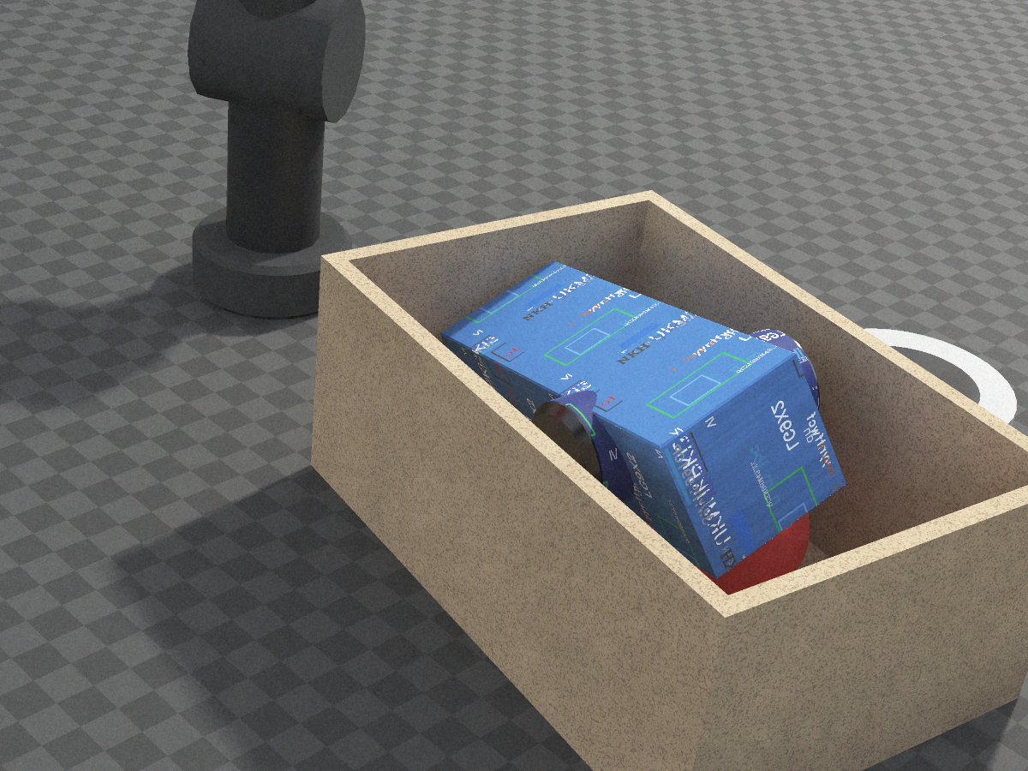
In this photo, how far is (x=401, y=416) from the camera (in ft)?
2.518

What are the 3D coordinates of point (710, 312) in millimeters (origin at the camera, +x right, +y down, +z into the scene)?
(101, -38, 870)

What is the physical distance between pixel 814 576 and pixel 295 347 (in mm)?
423

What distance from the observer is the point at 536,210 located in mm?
1150

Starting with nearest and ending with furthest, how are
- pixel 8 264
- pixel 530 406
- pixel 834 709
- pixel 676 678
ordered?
1. pixel 676 678
2. pixel 834 709
3. pixel 530 406
4. pixel 8 264

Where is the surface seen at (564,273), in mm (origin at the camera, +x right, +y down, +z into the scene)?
(25, -56, 852)

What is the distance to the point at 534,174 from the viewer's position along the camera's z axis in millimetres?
1201

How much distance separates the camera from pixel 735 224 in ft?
3.819

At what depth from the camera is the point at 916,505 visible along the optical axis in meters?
0.776

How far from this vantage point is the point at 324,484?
2.783 ft

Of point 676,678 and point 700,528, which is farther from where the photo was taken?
point 700,528

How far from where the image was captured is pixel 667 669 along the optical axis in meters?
0.633

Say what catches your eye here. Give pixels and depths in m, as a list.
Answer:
- box [665, 406]: 0.699 m

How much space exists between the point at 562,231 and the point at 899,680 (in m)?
0.299

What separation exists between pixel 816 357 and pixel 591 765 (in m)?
0.235

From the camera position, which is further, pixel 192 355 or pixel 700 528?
pixel 192 355

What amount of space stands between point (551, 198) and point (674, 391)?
0.483m

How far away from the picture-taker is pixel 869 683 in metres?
0.678
